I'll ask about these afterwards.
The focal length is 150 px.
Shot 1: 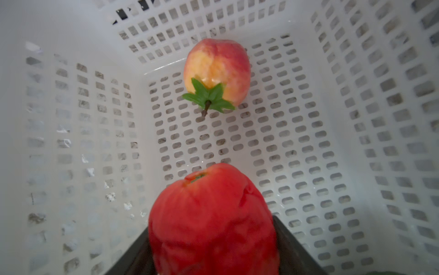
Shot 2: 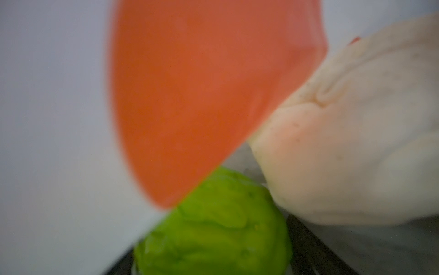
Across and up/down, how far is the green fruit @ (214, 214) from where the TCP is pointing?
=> 0.0 cm to the left and 3.3 cm up.
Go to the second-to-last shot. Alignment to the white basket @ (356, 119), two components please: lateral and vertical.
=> 12.0 cm to the right and 4.1 cm up.
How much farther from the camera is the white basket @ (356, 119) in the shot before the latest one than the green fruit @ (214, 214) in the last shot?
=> 6.7 cm.
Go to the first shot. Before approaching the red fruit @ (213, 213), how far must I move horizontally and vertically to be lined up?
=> 0.0 cm to the left and 3.3 cm up.
